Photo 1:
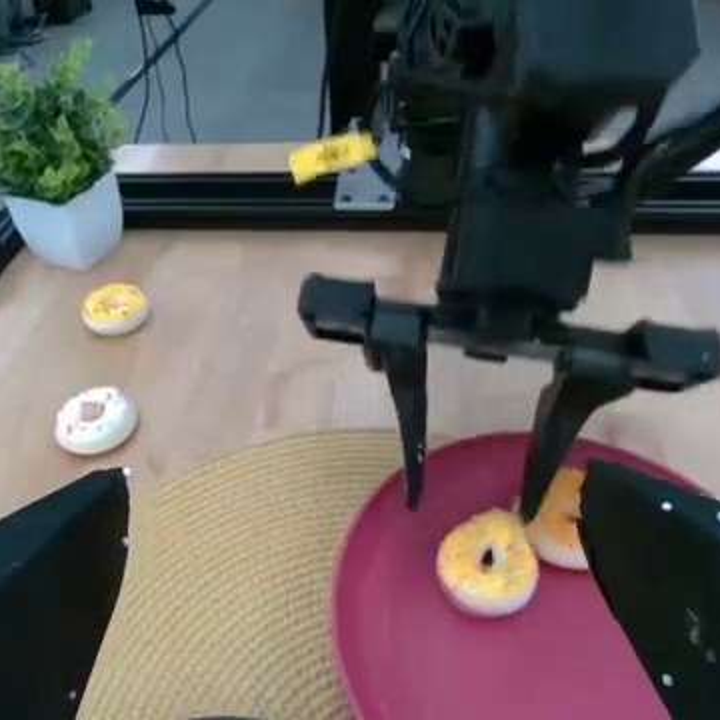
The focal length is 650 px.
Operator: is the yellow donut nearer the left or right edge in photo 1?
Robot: Right.
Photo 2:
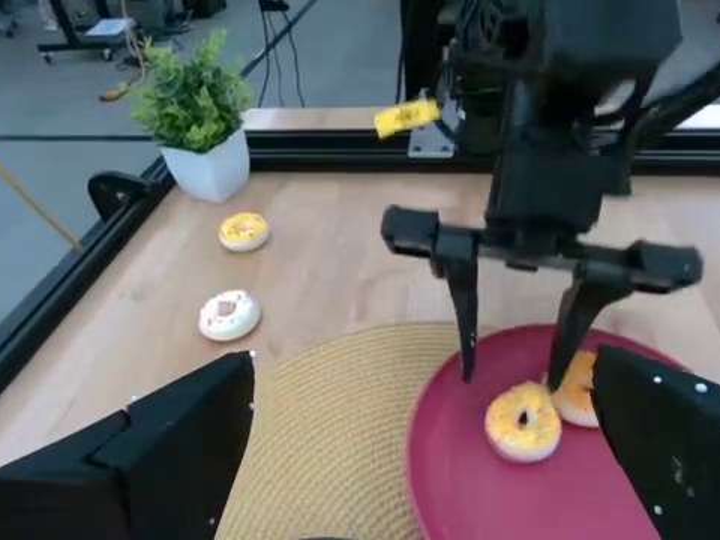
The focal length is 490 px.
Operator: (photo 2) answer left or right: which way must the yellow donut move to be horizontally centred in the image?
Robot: Left.
